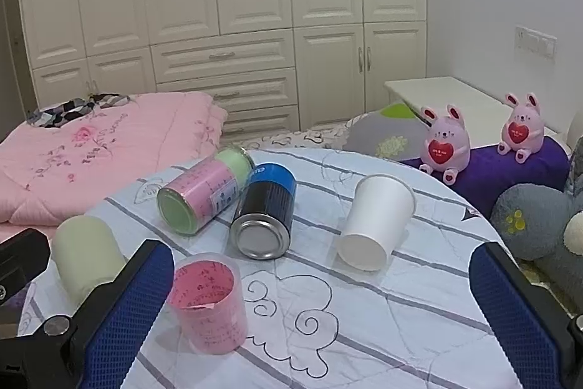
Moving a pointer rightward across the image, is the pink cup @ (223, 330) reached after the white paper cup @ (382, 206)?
No
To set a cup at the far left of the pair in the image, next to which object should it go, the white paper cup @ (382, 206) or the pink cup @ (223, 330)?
The pink cup
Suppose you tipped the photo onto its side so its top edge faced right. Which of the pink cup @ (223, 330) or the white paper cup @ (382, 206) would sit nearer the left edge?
The pink cup
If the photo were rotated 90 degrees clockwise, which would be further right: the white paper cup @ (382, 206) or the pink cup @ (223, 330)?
The white paper cup
